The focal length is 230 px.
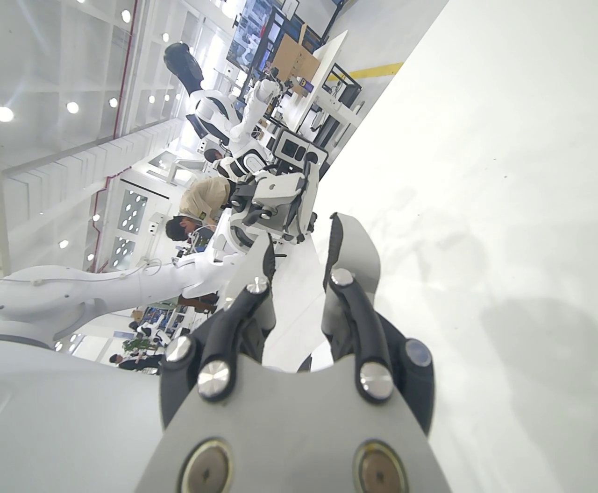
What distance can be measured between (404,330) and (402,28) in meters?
2.625

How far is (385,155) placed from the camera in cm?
39.6

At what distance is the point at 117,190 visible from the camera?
454.5 centimetres

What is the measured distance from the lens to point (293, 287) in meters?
2.034

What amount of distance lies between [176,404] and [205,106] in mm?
1686

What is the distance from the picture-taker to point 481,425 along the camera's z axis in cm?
16.4

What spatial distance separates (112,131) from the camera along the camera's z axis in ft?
13.867

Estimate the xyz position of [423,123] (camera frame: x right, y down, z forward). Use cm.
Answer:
(19.6, -18.3, 34.4)

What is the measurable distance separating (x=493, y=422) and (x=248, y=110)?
1521 mm

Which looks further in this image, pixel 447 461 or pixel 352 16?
pixel 352 16

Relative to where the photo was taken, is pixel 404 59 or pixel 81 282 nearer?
pixel 81 282

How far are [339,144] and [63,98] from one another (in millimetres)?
4466

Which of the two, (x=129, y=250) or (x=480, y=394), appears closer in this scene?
(x=480, y=394)

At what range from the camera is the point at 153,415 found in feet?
0.944

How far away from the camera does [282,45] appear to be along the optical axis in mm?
1318

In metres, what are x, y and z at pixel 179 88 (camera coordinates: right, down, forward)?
(-2.849, -3.352, 4.771)

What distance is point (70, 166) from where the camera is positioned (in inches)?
136.47

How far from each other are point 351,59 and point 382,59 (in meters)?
0.968

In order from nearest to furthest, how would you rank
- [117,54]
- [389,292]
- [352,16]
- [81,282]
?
[389,292] → [81,282] → [352,16] → [117,54]

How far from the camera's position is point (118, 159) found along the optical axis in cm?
420.4

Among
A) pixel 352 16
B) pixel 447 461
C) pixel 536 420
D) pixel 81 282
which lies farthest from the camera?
pixel 352 16

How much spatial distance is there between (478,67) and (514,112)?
11.6 cm

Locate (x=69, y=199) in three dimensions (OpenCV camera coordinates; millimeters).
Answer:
(-4164, -632, 3647)
